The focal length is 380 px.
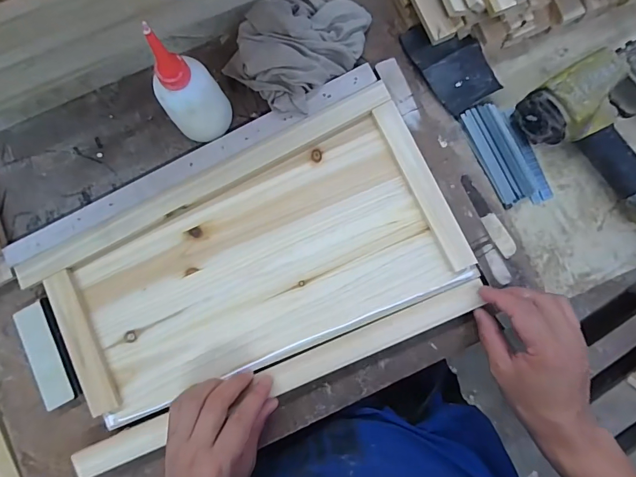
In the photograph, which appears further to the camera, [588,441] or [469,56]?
[469,56]

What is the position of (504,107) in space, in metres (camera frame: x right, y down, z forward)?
(0.222, -0.155, 0.459)

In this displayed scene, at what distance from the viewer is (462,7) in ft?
1.349

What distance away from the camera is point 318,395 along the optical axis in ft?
1.352

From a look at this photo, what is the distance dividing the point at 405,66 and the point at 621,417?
3.610 feet

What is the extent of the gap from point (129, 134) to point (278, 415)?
1.188 ft

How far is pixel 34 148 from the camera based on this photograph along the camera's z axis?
442mm

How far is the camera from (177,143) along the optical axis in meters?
0.448

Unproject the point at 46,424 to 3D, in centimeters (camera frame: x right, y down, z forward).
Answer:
(-29.5, 20.3, 41.0)

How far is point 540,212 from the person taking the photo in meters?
0.450

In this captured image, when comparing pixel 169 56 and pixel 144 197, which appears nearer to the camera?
pixel 169 56

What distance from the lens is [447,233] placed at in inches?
16.49

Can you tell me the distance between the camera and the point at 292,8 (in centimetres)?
44.6

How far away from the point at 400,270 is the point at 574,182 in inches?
9.21

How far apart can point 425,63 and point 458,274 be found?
248mm

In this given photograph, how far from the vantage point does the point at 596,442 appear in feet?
1.120

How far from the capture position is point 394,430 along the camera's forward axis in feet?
1.393

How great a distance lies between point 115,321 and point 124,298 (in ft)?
0.084

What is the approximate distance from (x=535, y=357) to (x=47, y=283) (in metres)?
0.492

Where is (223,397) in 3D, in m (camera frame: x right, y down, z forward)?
(-0.089, 0.149, 0.356)

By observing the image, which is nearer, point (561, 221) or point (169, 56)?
point (169, 56)
